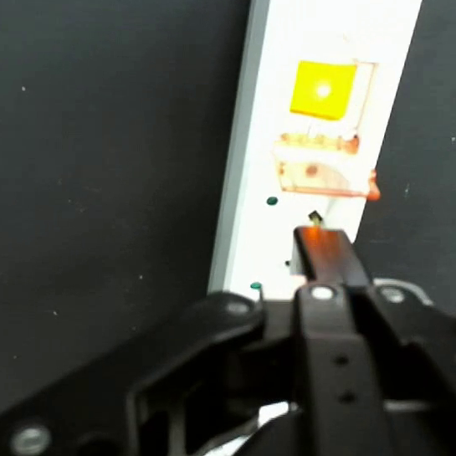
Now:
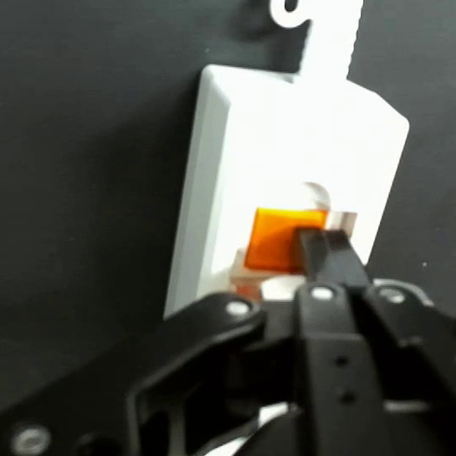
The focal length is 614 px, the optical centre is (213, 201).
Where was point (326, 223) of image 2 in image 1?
[356, 73]
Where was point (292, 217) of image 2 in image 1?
[331, 68]
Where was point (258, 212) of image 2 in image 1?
[300, 64]
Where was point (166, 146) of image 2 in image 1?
[228, 22]
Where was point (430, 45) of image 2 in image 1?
out of view
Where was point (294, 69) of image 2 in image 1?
out of view
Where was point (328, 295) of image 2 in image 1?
on the gripper
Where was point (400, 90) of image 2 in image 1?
out of view
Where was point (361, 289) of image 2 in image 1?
on the gripper
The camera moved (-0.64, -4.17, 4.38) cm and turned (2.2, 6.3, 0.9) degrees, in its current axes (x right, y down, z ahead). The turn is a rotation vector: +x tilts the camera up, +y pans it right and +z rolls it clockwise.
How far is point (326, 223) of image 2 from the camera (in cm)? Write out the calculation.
Same point in image 1: (356, 73)
Lens distortion: small
With the camera's turn undone = (356, 73) rotated by (-2.2, -6.3, -0.9) degrees = (284, 98)
Disparity in y = 98 - 223 = -125 px
Pixels from centre = 98 - 201 = -103 px
Depth = (focal length * move down - pixels from centre * move ahead) / disparity = (614 * (-4.17) - (-103) * 4.38) / (-125) = (-2560.38 - (-451.14)) / (-125) = -2109.24 / (-125) = 16.9 cm
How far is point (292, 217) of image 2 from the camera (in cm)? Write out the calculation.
Same point in image 1: (331, 68)
Lens distortion: small
With the camera's turn undone = (331, 68) rotated by (-2.2, -6.3, -0.9) degrees = (260, 93)
Disparity in y = 93 - 217 = -124 px
Pixels from centre = 93 - 201 = -108 px
Depth = (focal length * move down - pixels from centre * move ahead) / disparity = (614 * (-4.17) - (-108) * 4.38) / (-124) = (-2560.38 - (-473.04)) / (-124) = -2087.34 / (-124) = 16.8 cm
